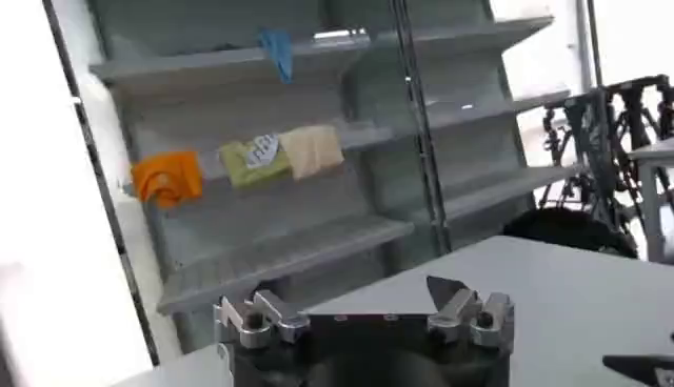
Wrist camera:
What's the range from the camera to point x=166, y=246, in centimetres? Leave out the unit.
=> 135.5
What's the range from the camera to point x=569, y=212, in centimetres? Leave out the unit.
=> 155.0
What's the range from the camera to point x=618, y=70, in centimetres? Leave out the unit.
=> 244.7
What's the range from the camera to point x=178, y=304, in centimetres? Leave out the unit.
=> 101.6
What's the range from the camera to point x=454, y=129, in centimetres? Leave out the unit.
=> 183.0
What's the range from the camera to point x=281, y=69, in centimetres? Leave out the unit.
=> 113.4
